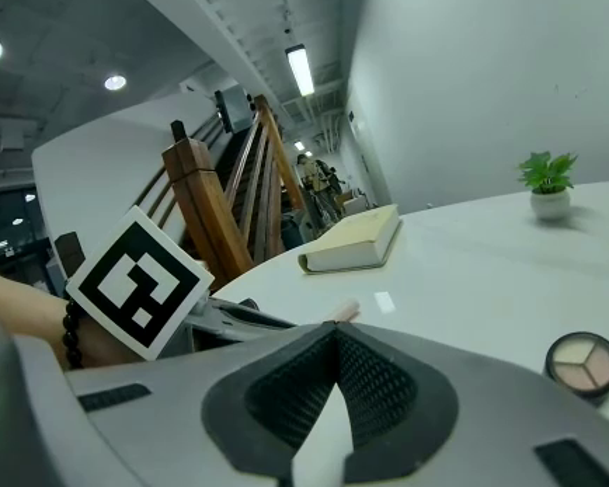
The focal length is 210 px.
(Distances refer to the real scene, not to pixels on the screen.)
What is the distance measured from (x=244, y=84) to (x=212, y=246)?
240.6 centimetres

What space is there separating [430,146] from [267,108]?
236.5 centimetres

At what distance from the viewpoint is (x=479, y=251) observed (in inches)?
9.15

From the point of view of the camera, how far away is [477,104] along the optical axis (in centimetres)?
59.3

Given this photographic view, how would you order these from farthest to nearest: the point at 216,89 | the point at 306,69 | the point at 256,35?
the point at 216,89 > the point at 306,69 > the point at 256,35

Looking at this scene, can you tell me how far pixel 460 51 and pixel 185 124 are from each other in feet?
14.084

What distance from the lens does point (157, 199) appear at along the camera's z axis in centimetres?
240.9

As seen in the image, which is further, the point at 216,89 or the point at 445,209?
the point at 216,89

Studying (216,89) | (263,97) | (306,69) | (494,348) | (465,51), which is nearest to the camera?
(494,348)

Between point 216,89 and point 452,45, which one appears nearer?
point 452,45

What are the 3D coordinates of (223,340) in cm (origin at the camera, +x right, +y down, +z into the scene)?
(-5.6, 6.6, 13.9)

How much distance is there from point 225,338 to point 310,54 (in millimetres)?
3318

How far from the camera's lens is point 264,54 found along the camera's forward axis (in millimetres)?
1989

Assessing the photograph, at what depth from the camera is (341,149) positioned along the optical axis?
4.085 metres

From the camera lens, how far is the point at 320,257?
393mm

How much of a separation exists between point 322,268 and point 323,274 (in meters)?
0.011

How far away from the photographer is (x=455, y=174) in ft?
3.372

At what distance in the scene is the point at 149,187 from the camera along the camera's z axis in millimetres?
2328

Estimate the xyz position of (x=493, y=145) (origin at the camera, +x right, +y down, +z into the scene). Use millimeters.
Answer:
(783, -403, 616)

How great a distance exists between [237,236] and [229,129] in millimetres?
4894

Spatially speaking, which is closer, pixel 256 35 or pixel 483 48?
pixel 483 48

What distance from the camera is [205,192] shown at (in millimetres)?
875

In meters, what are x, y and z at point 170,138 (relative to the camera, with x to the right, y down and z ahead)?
(-2.191, -1.601, 2.927)
